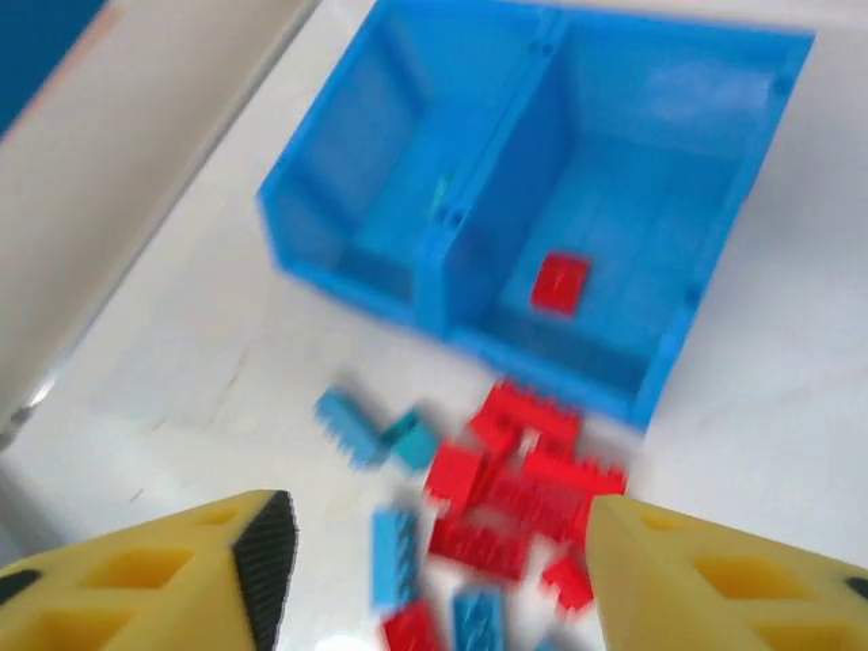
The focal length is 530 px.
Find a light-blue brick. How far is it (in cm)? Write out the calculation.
Pixel: (393, 522)
Opposite edges: (372, 558), (417, 558)
Span in the image = 417 - 372 = 45 px
Real span ≈ 3.2 cm
Depth = focal length * real span / span in the image = 530 * 3.2 / 45 = 37.7 cm
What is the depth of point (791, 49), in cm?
30.1
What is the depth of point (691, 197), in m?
0.400
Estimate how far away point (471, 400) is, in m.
0.406
